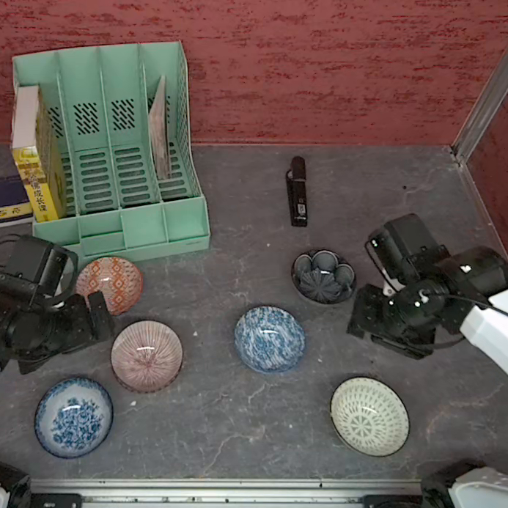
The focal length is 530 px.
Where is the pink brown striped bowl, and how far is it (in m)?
(146, 354), 0.889 m
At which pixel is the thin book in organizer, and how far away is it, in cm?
(159, 137), 107.1 cm
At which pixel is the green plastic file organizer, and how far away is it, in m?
(124, 144), 1.213 m
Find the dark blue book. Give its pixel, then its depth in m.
(0, 202), 1.098 m
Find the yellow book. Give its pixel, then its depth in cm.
(27, 160), 86.8 cm
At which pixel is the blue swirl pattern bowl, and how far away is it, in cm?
(268, 339), 92.4 cm
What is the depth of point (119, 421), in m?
0.85
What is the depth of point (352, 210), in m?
1.12
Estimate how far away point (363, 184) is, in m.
1.17
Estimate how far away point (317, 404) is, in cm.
86.8
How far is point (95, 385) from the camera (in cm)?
83.1
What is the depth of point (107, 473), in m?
0.80
